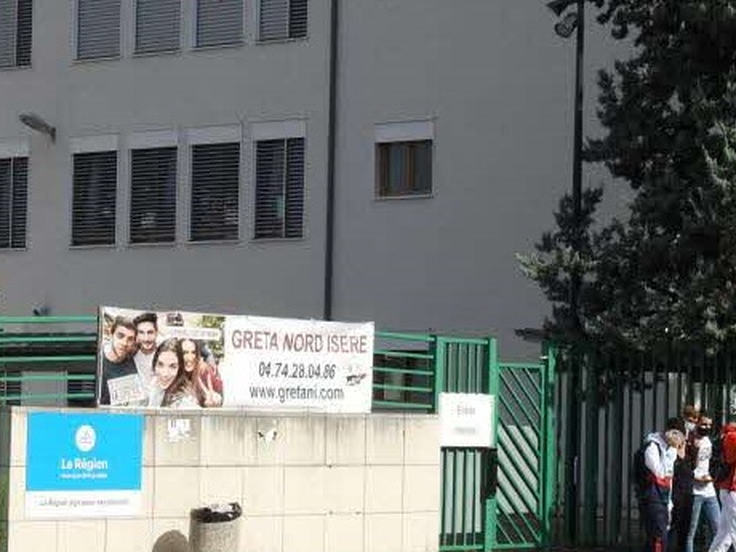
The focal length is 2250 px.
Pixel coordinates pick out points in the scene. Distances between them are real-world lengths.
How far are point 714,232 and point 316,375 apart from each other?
5.49m

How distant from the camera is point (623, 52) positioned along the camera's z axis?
110 feet

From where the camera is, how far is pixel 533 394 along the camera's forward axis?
25.1 meters

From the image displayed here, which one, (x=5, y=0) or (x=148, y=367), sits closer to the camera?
(x=148, y=367)

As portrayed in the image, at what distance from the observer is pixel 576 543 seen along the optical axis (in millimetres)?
25488

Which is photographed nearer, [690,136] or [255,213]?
[690,136]

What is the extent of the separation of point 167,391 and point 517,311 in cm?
1501

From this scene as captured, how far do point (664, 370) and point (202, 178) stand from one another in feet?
47.7

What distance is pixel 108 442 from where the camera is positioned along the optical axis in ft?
64.9

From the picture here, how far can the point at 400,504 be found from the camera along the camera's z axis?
2279 cm

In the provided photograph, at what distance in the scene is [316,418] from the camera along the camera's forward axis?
2182 centimetres

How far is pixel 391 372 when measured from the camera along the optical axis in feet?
75.0

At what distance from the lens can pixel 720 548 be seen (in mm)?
19329

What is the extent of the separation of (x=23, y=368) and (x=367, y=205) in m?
16.8

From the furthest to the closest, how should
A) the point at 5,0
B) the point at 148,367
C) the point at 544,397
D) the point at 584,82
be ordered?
the point at 5,0, the point at 584,82, the point at 544,397, the point at 148,367

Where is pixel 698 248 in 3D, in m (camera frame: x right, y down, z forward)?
(3.73, -0.31, 25.21)

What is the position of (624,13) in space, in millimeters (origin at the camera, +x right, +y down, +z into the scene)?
(3089, -3159, 26953)

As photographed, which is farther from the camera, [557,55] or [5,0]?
[5,0]

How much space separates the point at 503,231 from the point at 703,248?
983cm

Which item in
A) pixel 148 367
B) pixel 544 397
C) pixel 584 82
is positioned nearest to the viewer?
pixel 148 367

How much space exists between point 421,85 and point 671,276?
430 inches

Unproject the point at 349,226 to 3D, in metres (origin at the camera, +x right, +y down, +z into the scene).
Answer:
(-0.30, -0.81, 36.59)

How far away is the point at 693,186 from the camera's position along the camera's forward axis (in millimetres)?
25283
